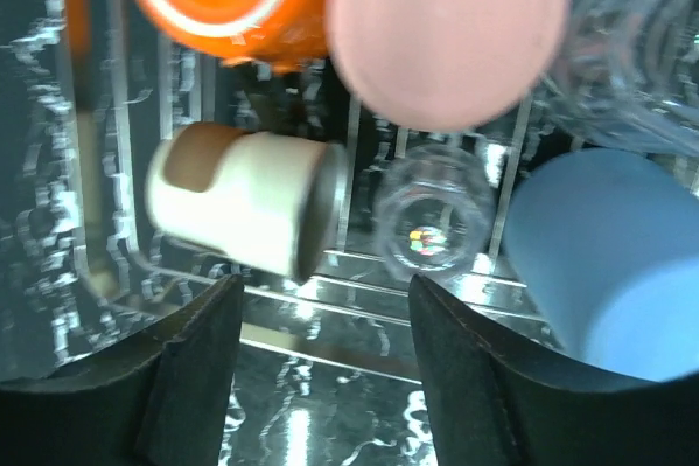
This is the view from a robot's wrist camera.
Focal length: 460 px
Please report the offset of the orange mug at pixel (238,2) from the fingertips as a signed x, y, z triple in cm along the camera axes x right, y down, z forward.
[-3.3, -10.4, 2.2]
